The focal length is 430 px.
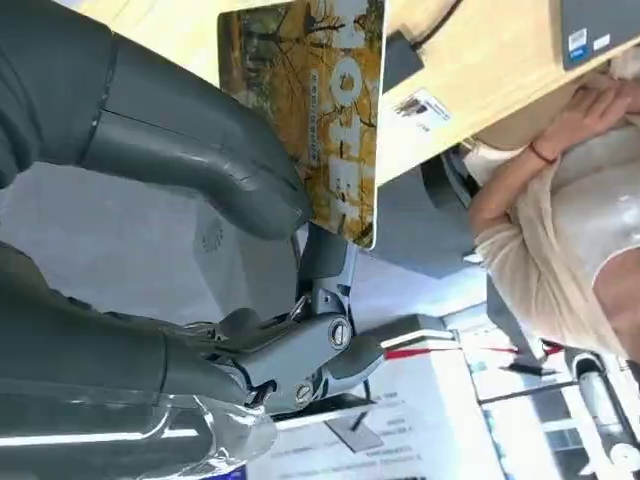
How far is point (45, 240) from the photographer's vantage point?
2.05 meters

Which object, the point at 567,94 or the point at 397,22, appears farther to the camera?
the point at 567,94

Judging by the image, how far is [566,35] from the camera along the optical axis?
470mm

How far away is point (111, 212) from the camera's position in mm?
1969

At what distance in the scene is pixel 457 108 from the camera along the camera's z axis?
1.833ft

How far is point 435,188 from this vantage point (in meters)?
0.97

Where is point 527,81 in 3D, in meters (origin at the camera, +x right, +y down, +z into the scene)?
(0.253, -0.194, 0.541)

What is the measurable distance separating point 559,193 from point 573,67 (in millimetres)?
387

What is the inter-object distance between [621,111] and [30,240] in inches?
90.93

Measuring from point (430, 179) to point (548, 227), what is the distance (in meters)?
0.26

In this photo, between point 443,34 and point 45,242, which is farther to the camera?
point 45,242

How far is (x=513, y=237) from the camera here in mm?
916

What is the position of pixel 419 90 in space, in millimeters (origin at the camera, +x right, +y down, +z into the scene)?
(115, -175, 512)

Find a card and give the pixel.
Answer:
[316, 111]

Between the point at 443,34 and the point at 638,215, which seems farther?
the point at 638,215

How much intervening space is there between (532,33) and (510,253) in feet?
1.74

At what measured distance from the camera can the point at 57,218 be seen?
191.5 centimetres

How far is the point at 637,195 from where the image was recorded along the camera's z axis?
76.7 cm
